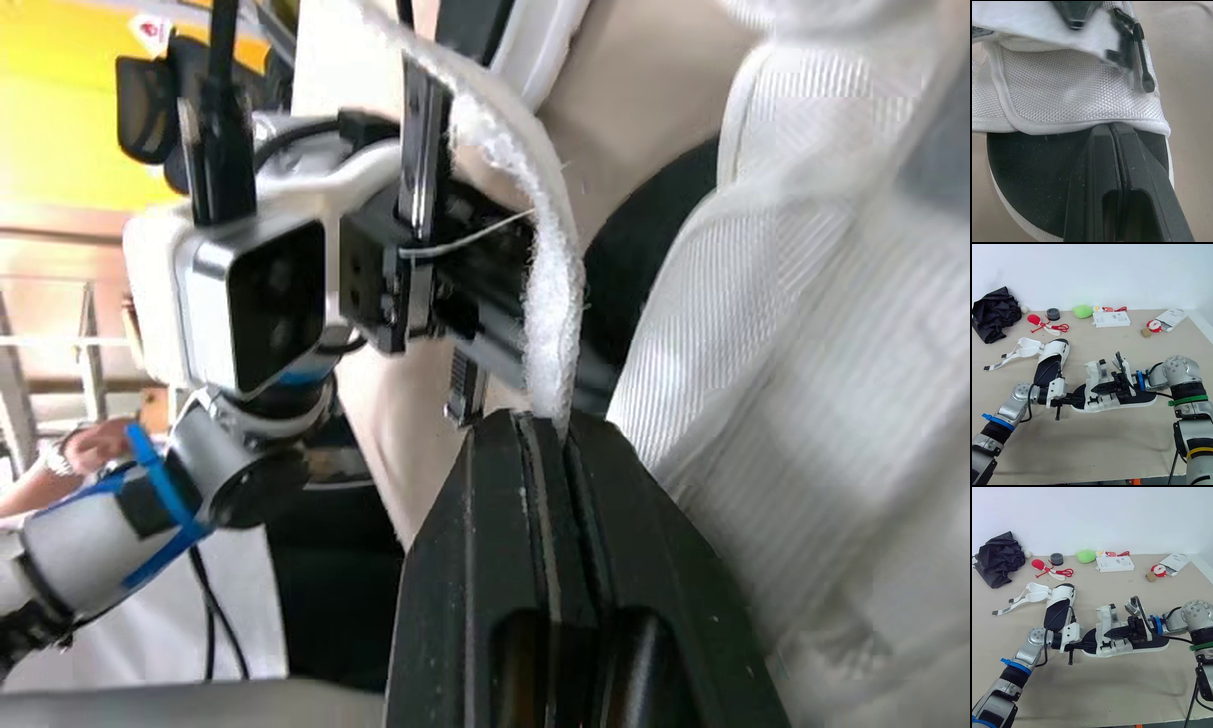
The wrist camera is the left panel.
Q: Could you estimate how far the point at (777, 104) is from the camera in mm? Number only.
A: 104
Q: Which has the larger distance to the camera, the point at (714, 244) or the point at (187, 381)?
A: point at (187, 381)
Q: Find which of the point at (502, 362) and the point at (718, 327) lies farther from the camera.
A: point at (502, 362)
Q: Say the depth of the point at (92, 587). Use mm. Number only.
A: 305
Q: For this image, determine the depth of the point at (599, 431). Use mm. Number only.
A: 78
